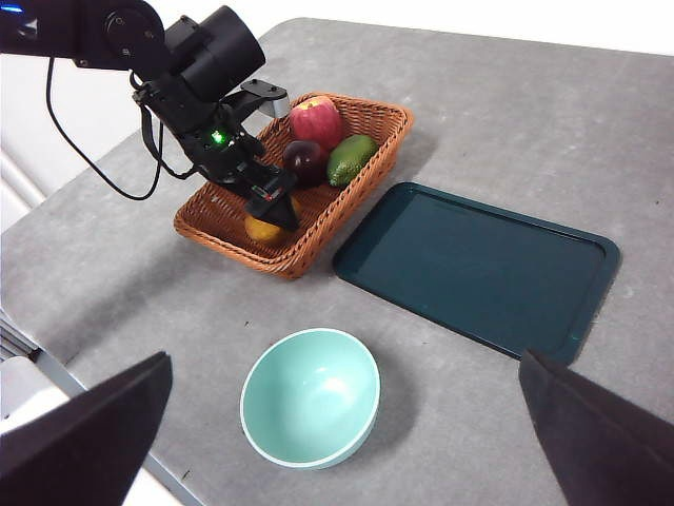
* **the dark green plate near column 516, row 281 measured length:** 10 inches
* **measured distance the dark green plate near column 516, row 281 to the green fruit near column 352, row 153:** 10 inches
* **distance between the dark purple fruit near column 305, row 158 and the bowl near column 310, row 395:** 11 inches
